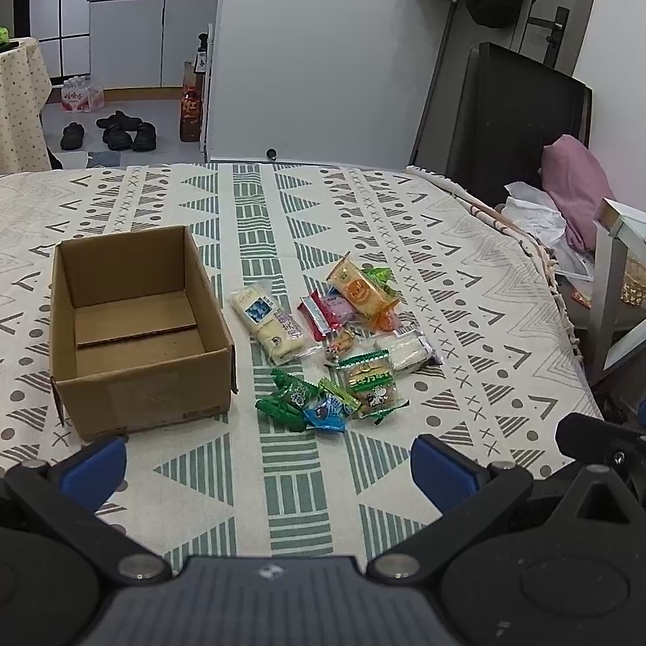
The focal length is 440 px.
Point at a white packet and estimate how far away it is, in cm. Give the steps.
Location: (271, 324)
Endpoints: (250, 334), (285, 310)
Apparent size = sqrt((285 - 250)**2 + (334 - 310)**2) = 42 px
Actual size ~ 4.9 cm
Distance from the camera = focal length * actual size / apparent size = 440 * 4.9 / 42 = 51.3 cm
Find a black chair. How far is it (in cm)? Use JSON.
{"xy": [521, 118], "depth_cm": 81.5}
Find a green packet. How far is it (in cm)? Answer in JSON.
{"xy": [292, 400], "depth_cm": 41.9}
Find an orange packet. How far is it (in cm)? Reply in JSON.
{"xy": [359, 292], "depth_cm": 53.7}
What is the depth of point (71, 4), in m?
2.32
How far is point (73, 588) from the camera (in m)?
0.05
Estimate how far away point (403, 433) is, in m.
0.44
